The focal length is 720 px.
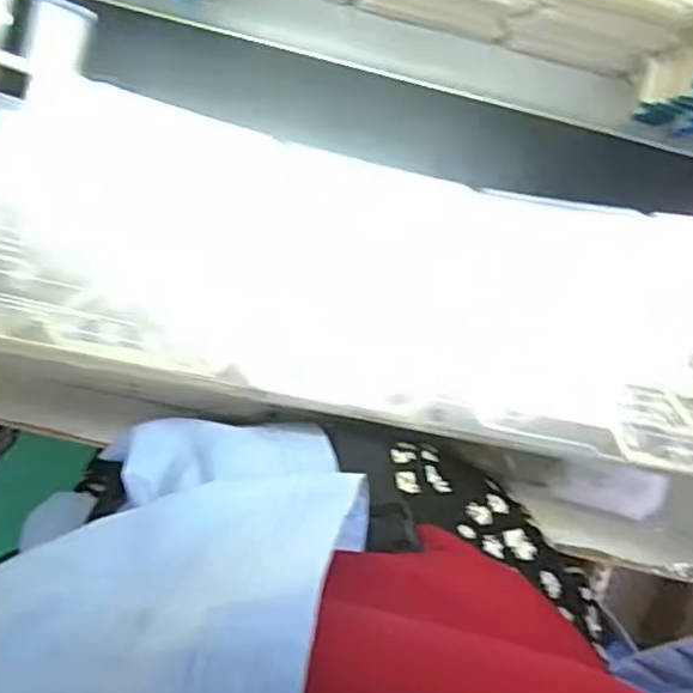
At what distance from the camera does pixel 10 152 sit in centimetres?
32.0

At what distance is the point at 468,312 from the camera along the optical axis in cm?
37.4

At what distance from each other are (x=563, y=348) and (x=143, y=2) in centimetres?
35.8

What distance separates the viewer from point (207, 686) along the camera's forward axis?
0.596 feet

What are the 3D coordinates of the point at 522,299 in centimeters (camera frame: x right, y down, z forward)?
(9.1, -2.4, 37.1)

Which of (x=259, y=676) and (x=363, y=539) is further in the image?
(x=363, y=539)

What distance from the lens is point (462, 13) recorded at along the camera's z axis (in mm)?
440

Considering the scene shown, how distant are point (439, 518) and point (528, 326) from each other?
0.352ft

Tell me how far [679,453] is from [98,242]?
0.293 m

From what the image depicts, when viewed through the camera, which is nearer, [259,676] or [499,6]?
[259,676]

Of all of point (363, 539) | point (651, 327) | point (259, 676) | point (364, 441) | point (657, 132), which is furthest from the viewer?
point (657, 132)

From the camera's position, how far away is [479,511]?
15.01 inches

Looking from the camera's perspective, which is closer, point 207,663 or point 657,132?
point 207,663

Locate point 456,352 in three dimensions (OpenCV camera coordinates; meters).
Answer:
(0.057, 0.003, 0.369)

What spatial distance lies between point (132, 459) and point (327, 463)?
0.117 meters

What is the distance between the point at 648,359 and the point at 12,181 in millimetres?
313

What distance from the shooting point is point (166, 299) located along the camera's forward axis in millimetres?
348

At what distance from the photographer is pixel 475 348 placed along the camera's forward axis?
37.0cm

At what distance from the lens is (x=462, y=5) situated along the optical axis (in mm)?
432

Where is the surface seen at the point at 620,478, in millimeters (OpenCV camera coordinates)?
(175, 84, 463)

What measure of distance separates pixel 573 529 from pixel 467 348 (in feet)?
0.729

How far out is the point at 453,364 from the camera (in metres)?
0.367

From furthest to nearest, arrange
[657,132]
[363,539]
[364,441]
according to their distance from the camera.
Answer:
[657,132], [364,441], [363,539]
